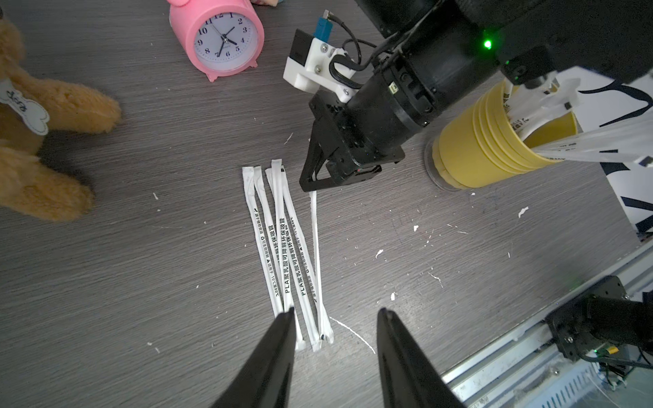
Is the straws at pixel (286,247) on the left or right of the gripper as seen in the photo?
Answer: I'd say left.
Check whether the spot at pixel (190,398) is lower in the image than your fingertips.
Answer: Yes.
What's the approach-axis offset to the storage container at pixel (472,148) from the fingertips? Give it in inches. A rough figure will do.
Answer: 9 in from the fingertips.
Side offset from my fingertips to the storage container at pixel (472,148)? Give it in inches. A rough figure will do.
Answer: Best guess: 7 in right.
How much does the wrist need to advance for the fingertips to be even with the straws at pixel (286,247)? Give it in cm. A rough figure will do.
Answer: Estimated 18 cm.
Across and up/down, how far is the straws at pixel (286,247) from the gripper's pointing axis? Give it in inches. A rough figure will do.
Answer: Go 2 in left and 4 in down.
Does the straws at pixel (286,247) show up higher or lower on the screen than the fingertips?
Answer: In the photo, the straws at pixel (286,247) appears higher than the fingertips.
